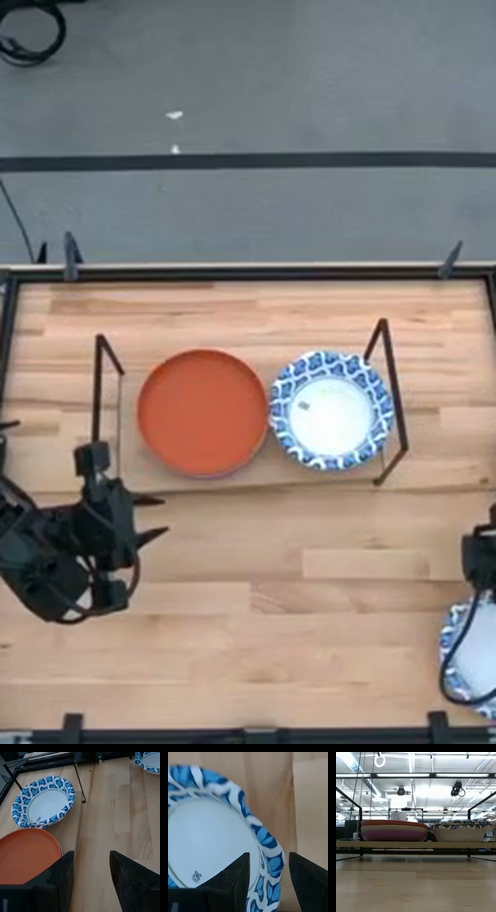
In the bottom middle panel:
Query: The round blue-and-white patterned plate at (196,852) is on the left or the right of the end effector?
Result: That's left.
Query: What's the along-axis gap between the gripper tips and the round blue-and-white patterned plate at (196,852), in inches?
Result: About 2.4 in.
